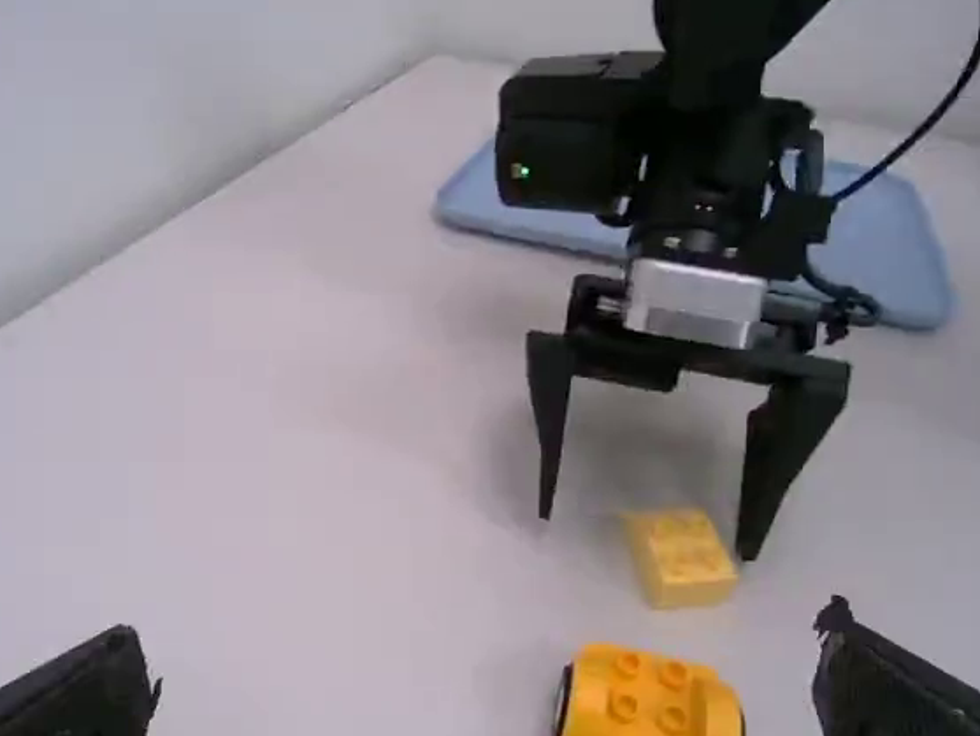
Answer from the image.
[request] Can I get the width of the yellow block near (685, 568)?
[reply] 0.036 metres
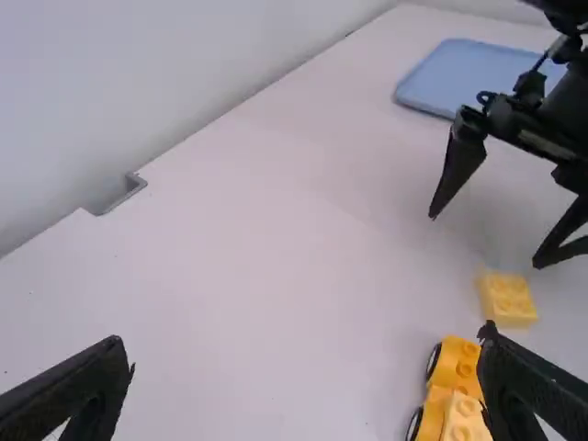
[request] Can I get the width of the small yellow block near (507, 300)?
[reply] 0.037 metres
